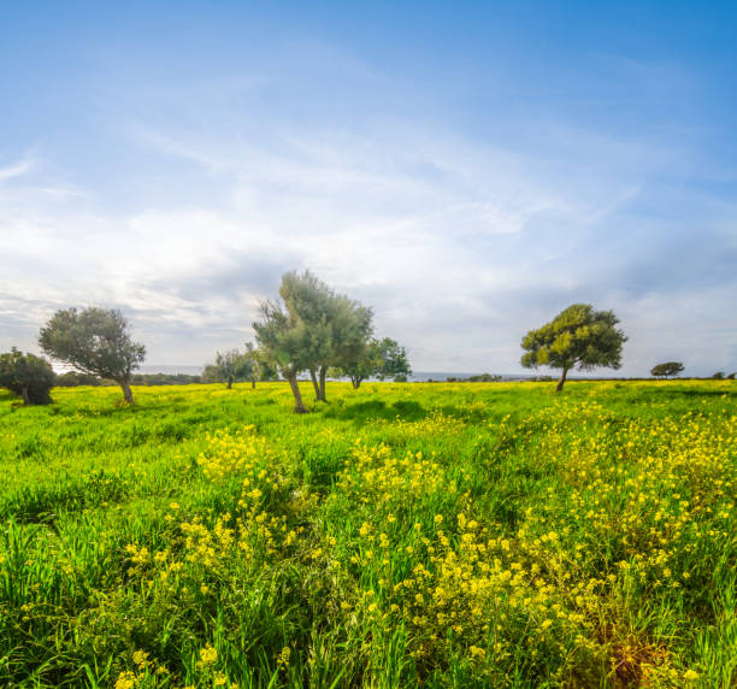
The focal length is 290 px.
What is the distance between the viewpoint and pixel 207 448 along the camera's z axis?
711cm

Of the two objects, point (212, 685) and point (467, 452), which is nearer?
point (212, 685)

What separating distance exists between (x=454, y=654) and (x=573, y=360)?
34.6m

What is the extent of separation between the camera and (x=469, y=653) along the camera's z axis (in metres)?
2.42

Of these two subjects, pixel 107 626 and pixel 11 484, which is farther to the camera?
pixel 11 484

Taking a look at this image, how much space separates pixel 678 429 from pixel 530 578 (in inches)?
379

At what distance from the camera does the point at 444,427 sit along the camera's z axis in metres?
9.62

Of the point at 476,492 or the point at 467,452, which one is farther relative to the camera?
the point at 467,452

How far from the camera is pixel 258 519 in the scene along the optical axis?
352 cm

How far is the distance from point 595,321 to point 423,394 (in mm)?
21648

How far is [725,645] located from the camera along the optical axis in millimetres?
2562

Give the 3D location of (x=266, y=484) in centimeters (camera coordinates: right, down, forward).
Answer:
(-174, 240, 498)

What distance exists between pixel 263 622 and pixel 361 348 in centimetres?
1811

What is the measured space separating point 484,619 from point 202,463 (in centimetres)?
536

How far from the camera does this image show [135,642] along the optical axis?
2.38 meters

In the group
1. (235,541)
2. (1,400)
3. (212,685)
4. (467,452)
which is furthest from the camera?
(1,400)

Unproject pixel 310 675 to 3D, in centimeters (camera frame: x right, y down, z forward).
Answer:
(-46, 260, 229)

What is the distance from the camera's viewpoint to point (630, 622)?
284cm

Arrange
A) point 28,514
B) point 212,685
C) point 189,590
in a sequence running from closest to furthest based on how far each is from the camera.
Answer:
point 212,685 < point 189,590 < point 28,514

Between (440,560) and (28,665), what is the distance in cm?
359

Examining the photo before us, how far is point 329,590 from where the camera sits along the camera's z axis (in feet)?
9.99

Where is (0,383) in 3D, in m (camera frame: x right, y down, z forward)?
(-35.56, 3.78, 28.17)

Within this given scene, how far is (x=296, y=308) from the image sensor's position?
63.4ft
